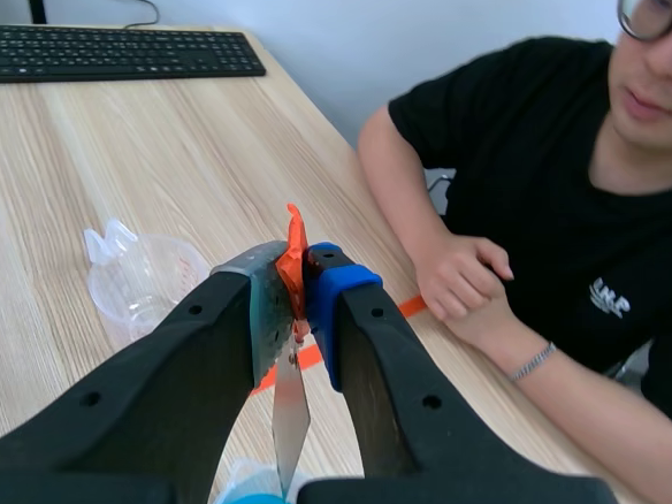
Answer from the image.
<question>which of the spot at pixel column 341, row 239 and the empty cup near column 143, row 280 does the camera see from farther away
Reply in plain English.</question>
<answer>The spot at pixel column 341, row 239 is deeper.</answer>
<question>which of the spot at pixel column 434, row 420 and the spot at pixel column 381, row 109 does the camera see from farther away
Reply in plain English.</question>
<answer>The spot at pixel column 381, row 109 is deeper.</answer>
<question>which of the spot at pixel column 99, row 9 and the spot at pixel column 345, row 208 does the camera see from farther away
Reply in plain English.</question>
<answer>The spot at pixel column 99, row 9 is deeper.</answer>
<question>which of the spot at pixel column 641, row 195 and the spot at pixel column 86, row 138 does the camera see from farther away
Reply in plain English.</question>
<answer>The spot at pixel column 86, row 138 is deeper.</answer>
